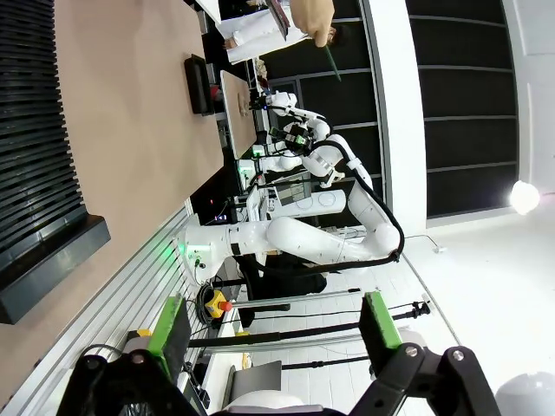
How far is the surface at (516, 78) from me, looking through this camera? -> 401.5 centimeters
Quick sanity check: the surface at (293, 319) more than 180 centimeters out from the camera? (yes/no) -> Yes
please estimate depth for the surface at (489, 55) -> 396.6 centimeters
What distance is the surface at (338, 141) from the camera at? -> 111.0 centimeters
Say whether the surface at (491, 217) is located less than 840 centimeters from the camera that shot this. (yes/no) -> Yes
